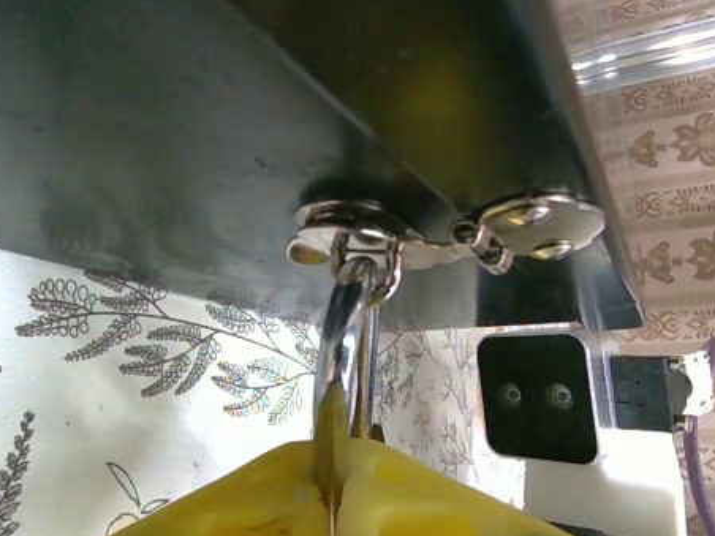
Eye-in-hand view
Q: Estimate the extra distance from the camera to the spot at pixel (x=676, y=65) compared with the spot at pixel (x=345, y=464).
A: The spot at pixel (x=676, y=65) is 26.2 inches farther back.
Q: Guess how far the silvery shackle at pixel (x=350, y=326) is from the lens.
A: About 3.3 inches from the camera.
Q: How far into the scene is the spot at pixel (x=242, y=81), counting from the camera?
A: It's roughly 2.1 inches from the lens.
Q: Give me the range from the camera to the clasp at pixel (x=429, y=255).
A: Its depth is about 3.7 inches.
